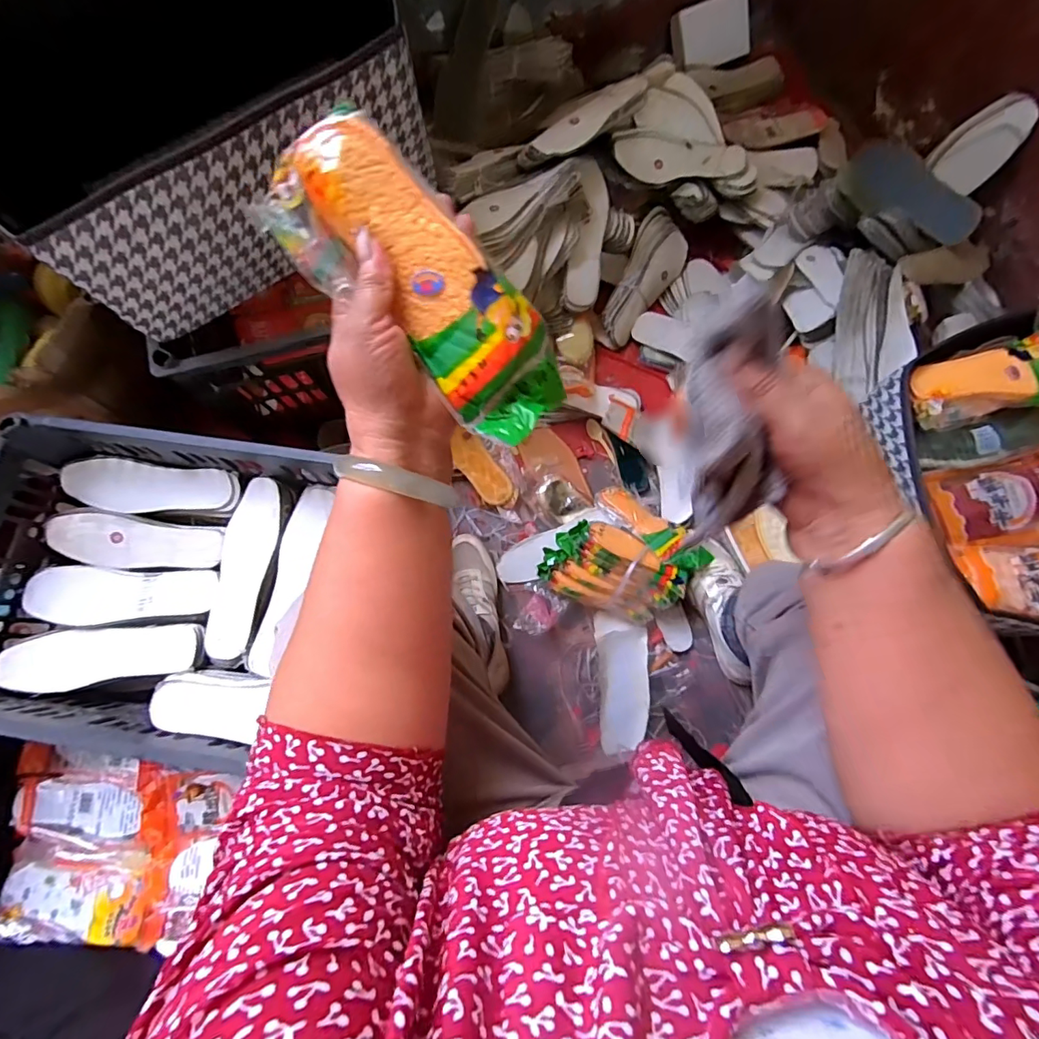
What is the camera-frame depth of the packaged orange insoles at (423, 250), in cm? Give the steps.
Edge pixels: (290, 146), (535, 427)
True size across the line of sight ≈ 21.4 cm
Apparent size = sqrt((535 - 290)^2 + (427 - 146)^2) = 373 px
Focal length ≈ 500 px
Depth = focal length * true size / apparent size = 500 * 21.4 / 373 = 28.7 cm
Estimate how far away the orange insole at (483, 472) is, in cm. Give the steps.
Edge pixels: (454, 433), (510, 506)
True size across the line of sight ≈ 15.0 cm
Apparent size = sqrt((510 - 454)^2 + (506 - 433)^2) = 92 px
Depth = focal length * true size / apparent size = 500 * 15.0 / 92 = 81.5 cm
